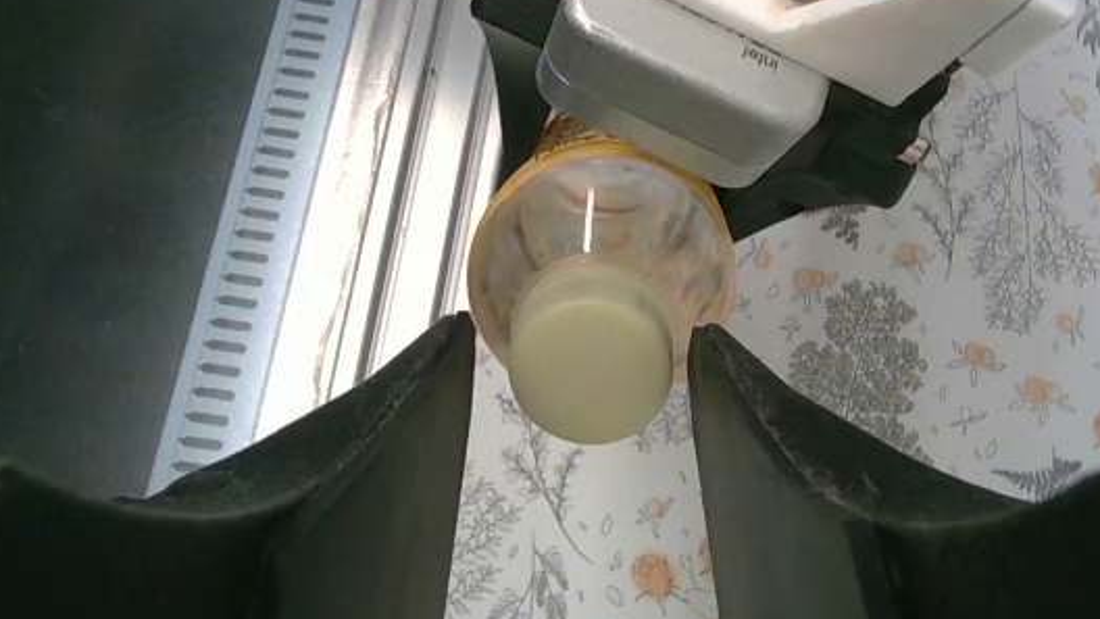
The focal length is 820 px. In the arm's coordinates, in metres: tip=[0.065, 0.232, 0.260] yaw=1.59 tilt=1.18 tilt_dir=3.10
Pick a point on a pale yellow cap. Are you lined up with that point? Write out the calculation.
Pale yellow cap: at (592, 342)
Where the gripper would land if it went straight down: (579, 339)
Offset right in the image ~ 0.002 m
Offset up in the image ~ -0.001 m
Image right, in the arm's axes = (cos(yaw), sin(yaw)) = (cos(1.59), sin(1.59)) = (-0.019, 1.000)
Image up, in the arm's axes = (-sin(yaw), cos(yaw)) = (-1.000, -0.019)
Move = offset right * image right + offset up * image up = 0.002 * (-0.019, 1.000) + (-0.001) * (-1.000, -0.019) = (0.001, 0.002) m
New position = tip + move = (0.065, 0.232) + (0.001, 0.002) = (0.066, 0.234) m
Distance to move = sqrt(0.001**2 + 0.002**2) = 0.002 m
Lined up (within 0.02 m)? 0.002 < 0.02, so yes
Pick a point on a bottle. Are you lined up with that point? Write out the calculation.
Bottle: at (601, 249)
Where the gripper would land if it went straight down: (579, 339)
Offset right in the image ~ 0.005 m
Offset up in the image ~ 0.021 m
Image right, in the arm's axes = (cos(yaw), sin(yaw)) = (cos(1.59), sin(1.59)) = (-0.019, 1.000)
Image up, in the arm's axes = (-sin(yaw), cos(yaw)) = (-1.000, -0.019)
Move = offset right * image right + offset up * image up = 0.005 * (-0.019, 1.000) + 0.021 * (-1.000, -0.019) = (-0.021, 0.005) m
New position = tip + move = (0.065, 0.232) + (-0.021, 0.005) = (0.044, 0.237) m
Distance to move = sqrt((-0.021)**2 + 0.005**2) = 0.022 m
Lined up (within 0.02 m)? 0.022 >= 0.02, so no
